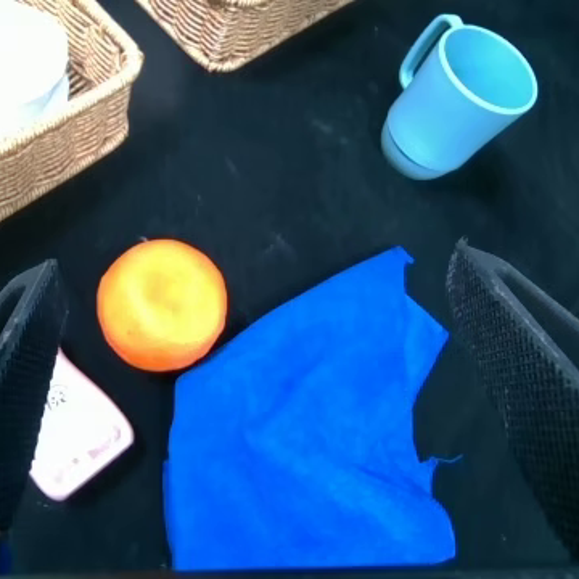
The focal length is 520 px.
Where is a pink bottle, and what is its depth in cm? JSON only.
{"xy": [76, 443], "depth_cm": 25.8}
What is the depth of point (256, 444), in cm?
27.9
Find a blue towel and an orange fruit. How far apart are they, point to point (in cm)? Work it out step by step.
Blue towel: at (312, 418), depth ~ 28.8 cm
Orange fruit: at (164, 304), depth ~ 27.7 cm
Gap in the image plane ~ 10.3 cm
Depth gap = 28.8 - 27.7 = 1.1 cm
Total distance = sqrt(gap in the image plane**2 + depth gap**2) = sqrt(10.3**2 + 1.1**2) = 10.4 cm
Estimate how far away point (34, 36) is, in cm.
32.6
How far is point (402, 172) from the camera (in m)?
0.426
